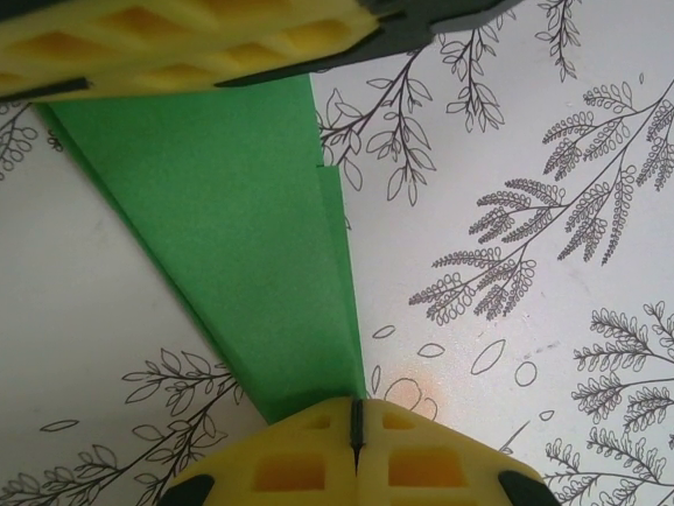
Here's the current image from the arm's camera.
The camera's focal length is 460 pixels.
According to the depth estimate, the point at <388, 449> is 70 millimeters from the camera.
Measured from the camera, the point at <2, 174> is 82 millimeters away.
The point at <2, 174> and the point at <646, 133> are 152 millimeters apart.
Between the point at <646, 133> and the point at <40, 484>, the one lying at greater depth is the point at <646, 133>.
